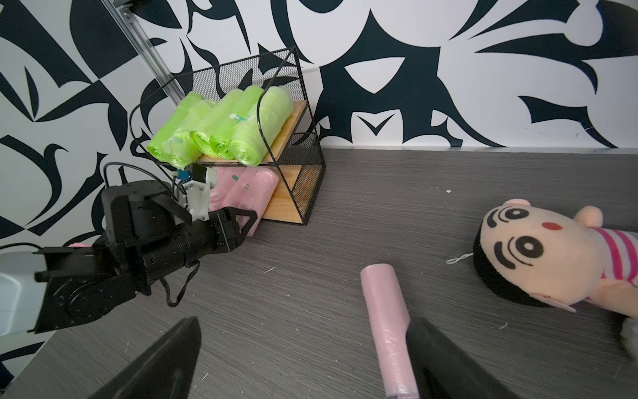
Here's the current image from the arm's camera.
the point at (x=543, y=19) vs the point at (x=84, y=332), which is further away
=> the point at (x=84, y=332)
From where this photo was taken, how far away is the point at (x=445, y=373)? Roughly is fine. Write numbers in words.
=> eight centimetres
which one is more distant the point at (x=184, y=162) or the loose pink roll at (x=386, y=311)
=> the point at (x=184, y=162)
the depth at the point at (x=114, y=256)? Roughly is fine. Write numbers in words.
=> twenty-seven centimetres
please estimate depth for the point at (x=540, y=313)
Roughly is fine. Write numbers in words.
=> twenty-seven centimetres
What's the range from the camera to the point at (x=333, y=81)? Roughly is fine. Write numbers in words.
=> fifty centimetres
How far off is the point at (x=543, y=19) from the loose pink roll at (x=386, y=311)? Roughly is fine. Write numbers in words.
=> forty-five centimetres
